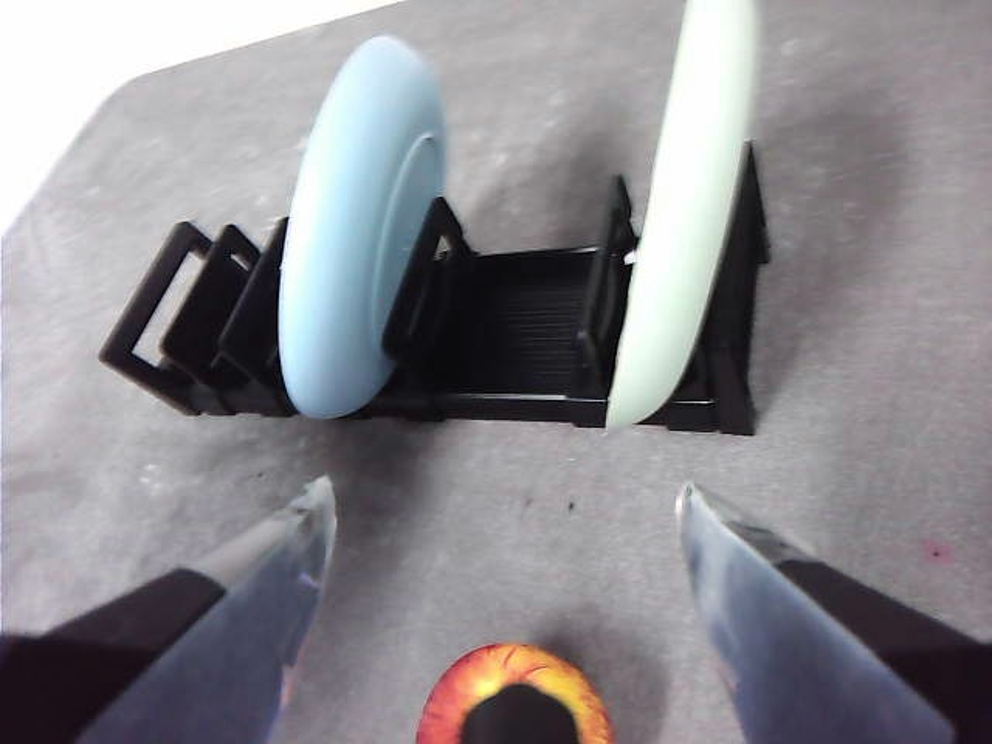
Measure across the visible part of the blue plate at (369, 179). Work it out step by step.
True size: about 18.3 cm
Opposite edges: (306, 415), (409, 46)
Apparent size = sqrt((409 - 306)^2 + (415 - 46)^2) = 383 px
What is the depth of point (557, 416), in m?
0.383
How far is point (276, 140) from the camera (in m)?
0.681
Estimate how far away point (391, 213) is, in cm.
31.6
